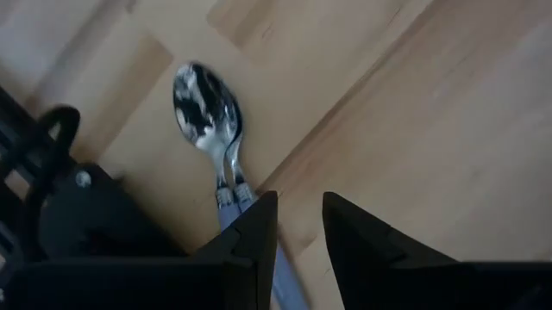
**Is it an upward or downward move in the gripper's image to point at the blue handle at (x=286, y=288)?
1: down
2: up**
1: down

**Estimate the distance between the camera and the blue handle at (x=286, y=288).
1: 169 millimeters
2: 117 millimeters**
1: 169 millimeters

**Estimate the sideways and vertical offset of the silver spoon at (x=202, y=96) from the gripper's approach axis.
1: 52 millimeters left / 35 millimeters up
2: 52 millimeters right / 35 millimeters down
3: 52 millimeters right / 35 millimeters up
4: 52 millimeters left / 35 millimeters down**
1: 52 millimeters left / 35 millimeters up

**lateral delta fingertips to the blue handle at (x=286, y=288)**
5 millimeters left.

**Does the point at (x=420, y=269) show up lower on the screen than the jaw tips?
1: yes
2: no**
1: yes

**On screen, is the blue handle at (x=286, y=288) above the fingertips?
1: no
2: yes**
1: no

